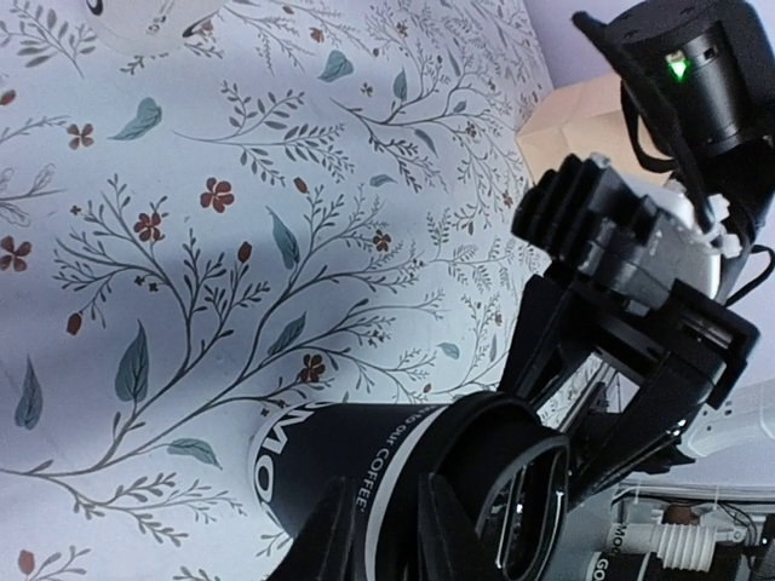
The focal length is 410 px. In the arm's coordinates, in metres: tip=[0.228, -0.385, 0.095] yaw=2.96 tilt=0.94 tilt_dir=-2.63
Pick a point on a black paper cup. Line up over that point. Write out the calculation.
Black paper cup: at (504, 462)
Where the gripper would land: (377, 490)
Offset right in the image: about 0.023 m
Offset up in the image: about 0.006 m
Image right, in the arm's axes = (cos(yaw), sin(yaw)) = (cos(2.96), sin(2.96)) = (-0.984, 0.181)
Image up, in the arm's axes = (-sin(yaw), cos(yaw)) = (-0.181, -0.984)
Move = offset right * image right + offset up * image up = 0.023 * (-0.984, 0.181) + 0.006 * (-0.181, -0.984) = (-0.024, -0.002) m
Goal = tip + move = (0.228, -0.385) + (-0.024, -0.002) = (0.204, -0.387) m
Length of the move = sqrt((-0.024)^2 + (-0.002)^2) = 0.024 m
Lined up to begin with (within 0.02 m)? 0.024 >= 0.02, so no
